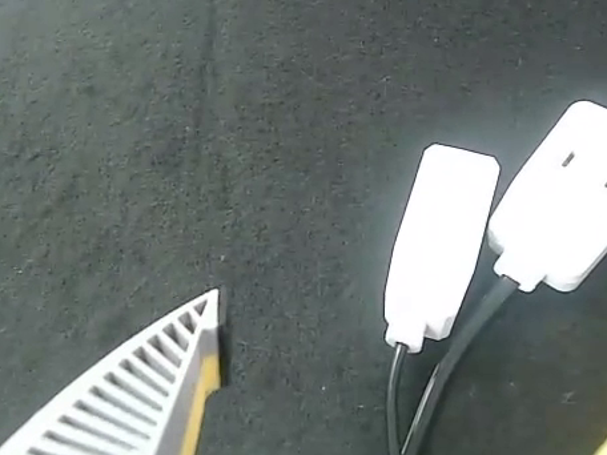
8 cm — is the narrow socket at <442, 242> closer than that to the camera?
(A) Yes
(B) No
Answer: (B) No
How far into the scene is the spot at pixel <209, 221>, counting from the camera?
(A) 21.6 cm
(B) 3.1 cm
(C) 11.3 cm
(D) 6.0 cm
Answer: (A) 21.6 cm
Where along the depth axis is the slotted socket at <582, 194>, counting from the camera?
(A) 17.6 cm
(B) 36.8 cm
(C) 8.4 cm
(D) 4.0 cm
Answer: (A) 17.6 cm
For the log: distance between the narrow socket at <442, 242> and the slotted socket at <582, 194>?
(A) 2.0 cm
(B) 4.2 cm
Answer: (B) 4.2 cm
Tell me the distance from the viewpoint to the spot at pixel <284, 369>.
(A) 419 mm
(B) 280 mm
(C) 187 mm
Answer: (C) 187 mm
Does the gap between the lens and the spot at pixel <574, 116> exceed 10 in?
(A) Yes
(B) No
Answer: (B) No
